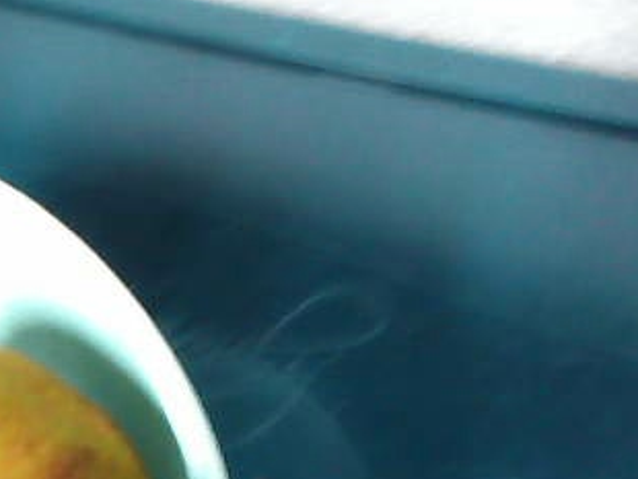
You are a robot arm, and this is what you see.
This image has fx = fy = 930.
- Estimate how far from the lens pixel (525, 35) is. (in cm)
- 21.8 centimetres
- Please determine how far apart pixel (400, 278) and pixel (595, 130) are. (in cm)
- 5.2 centimetres
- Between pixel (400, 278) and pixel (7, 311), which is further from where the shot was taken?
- pixel (400, 278)
